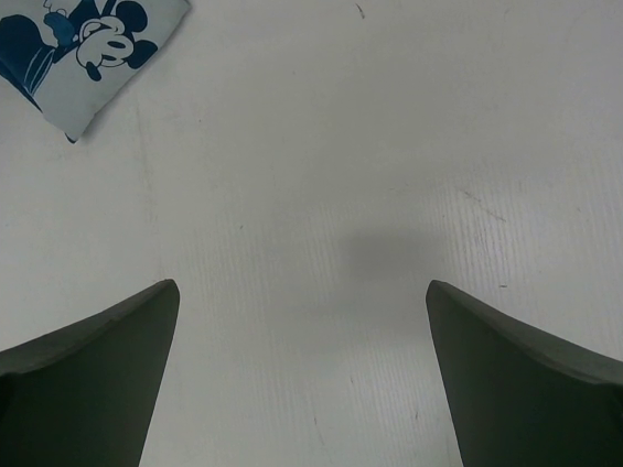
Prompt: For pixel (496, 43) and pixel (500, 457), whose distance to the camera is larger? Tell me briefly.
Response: Between pixel (496, 43) and pixel (500, 457), the object deeper in the scene is pixel (496, 43).

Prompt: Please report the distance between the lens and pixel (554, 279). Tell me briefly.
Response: Pixel (554, 279) sits 12.3 inches from the camera.

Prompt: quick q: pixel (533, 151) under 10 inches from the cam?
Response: no

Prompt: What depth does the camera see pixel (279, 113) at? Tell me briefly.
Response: Seen from the camera, pixel (279, 113) lies at a depth of 14.3 inches.

